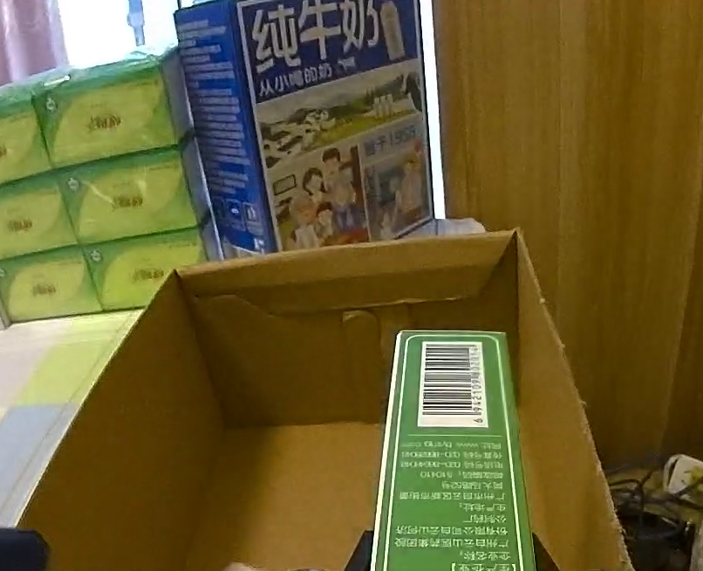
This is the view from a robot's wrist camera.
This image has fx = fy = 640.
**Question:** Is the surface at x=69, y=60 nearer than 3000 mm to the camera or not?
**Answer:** Yep.

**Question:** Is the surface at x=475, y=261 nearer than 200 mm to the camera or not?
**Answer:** Nope.

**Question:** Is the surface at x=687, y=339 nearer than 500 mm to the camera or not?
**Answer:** Nope.

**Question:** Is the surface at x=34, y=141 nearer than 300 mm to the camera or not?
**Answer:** Nope.

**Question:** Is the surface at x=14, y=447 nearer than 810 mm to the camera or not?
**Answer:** Yep.

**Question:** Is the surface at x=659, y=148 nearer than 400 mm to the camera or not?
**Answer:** Nope.

